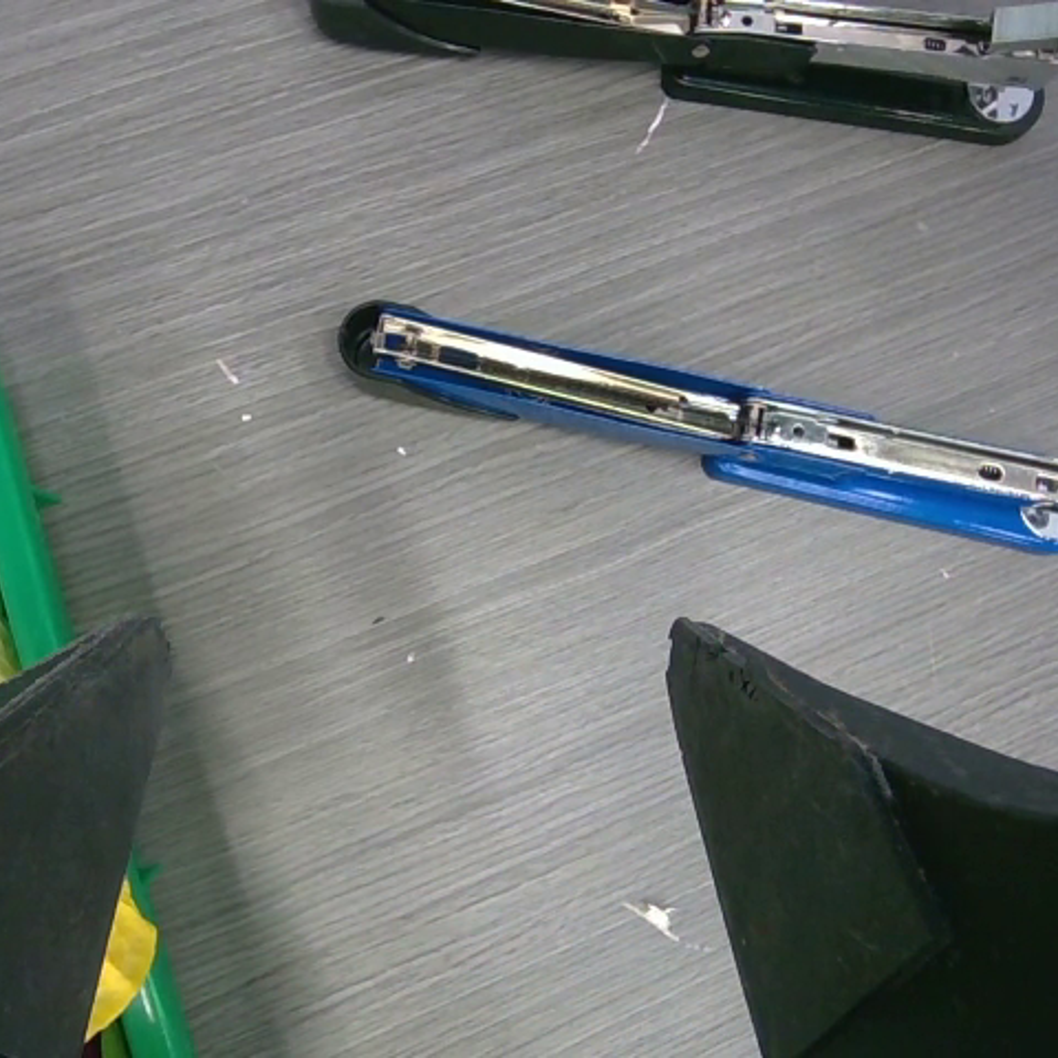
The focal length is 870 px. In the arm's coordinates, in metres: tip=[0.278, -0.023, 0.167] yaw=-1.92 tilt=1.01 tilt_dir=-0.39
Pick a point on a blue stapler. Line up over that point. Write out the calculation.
Blue stapler: at (757, 439)
Spot straight below the gripper: (387, 643)
Gap right in the image ≈ 0.125 m
Gap up in the image ≈ 0.069 m
Image right, in the arm's axes = (cos(yaw), sin(yaw)) = (cos(-1.92), sin(-1.92)) = (-0.342, -0.940)
Image up, in the arm's axes = (-sin(yaw), cos(yaw)) = (0.940, -0.342)
Move = gap right * image right + gap up * image up = 0.125 * (-0.342, -0.940) + 0.069 * (0.940, -0.342) = (0.022, -0.141) m
Goal = tip + move = (0.278, -0.023) + (0.022, -0.141) = (0.300, -0.164) m
Length of the move = sqrt(0.022^2 + (-0.141)^2) = 0.143 m
Lined up to begin with (within 0.02 m)? 0.143 >= 0.02, so no
